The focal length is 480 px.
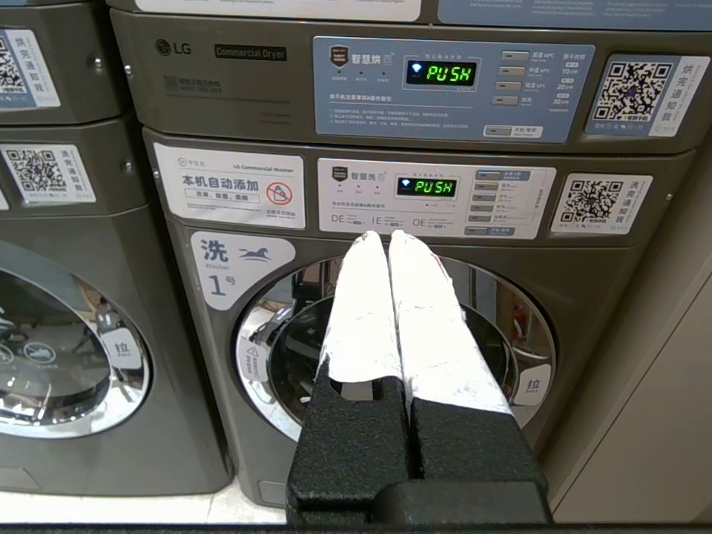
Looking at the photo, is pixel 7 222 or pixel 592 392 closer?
pixel 7 222

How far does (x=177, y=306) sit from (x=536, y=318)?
584 millimetres

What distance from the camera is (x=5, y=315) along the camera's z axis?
801 mm

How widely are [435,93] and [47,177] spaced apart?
51.0 centimetres

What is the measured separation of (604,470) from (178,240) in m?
0.93

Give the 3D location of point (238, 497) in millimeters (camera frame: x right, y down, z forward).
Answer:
(-299, 583, 1213)

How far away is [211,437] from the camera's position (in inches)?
42.22

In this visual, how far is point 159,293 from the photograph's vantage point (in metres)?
0.79

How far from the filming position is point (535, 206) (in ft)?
1.96

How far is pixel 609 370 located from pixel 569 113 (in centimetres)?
51.8

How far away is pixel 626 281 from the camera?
70.0 centimetres

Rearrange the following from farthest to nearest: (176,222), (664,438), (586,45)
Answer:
1. (664,438)
2. (176,222)
3. (586,45)

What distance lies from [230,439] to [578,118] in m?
0.88

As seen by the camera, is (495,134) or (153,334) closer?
(495,134)

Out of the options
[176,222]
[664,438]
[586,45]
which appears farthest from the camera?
[664,438]

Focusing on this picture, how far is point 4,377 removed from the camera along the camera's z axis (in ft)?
2.94

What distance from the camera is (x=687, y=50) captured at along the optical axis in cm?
48.1

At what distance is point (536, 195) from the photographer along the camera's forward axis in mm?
588

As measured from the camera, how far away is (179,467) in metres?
1.11

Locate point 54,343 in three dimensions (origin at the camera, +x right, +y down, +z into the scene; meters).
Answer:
(-0.535, 0.135, 0.841)

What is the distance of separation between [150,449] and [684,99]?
3.698ft

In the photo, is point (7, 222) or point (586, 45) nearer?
point (586, 45)

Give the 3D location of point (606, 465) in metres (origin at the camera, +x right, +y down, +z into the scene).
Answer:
(0.501, 0.398, 0.971)
